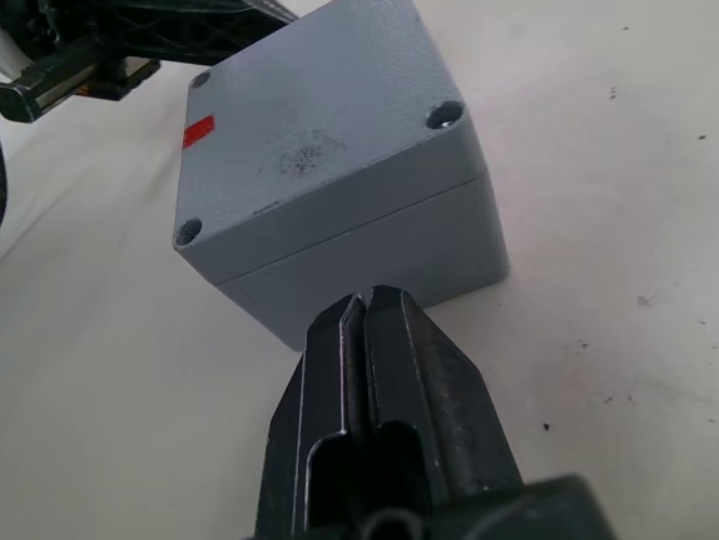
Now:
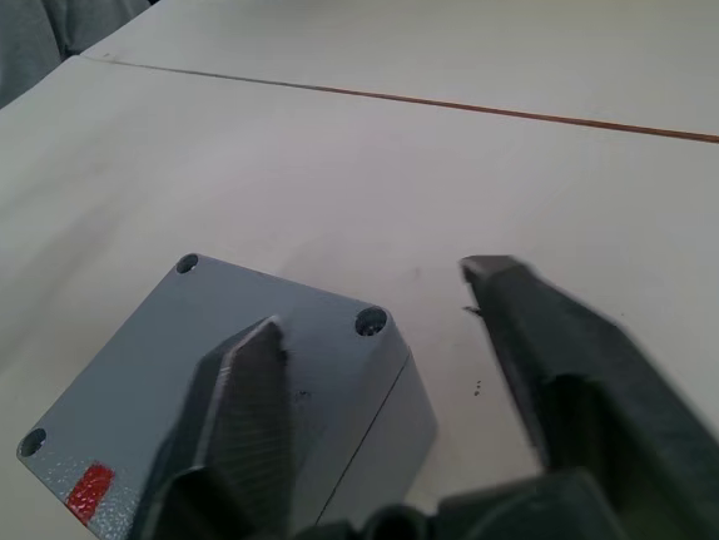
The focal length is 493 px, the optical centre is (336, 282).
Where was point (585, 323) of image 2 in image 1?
on the gripper
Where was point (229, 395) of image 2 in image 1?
on the gripper
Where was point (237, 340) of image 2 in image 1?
on the gripper
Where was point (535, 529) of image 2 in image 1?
on the gripper
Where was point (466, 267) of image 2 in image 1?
on the gripper
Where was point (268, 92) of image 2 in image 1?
out of view
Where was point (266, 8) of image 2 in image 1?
out of view
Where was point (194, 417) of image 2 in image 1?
on the gripper
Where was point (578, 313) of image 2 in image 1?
on the gripper
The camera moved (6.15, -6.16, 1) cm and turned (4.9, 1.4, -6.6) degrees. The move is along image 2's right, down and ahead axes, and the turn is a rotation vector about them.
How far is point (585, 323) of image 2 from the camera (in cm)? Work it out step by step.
Same point in image 1: it moves with the camera, so can't triangulate
Depth ≈ 7.3 cm
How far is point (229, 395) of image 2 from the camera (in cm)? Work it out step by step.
Same point in image 1: it moves with the camera, so can't triangulate
Depth ≈ 8.2 cm
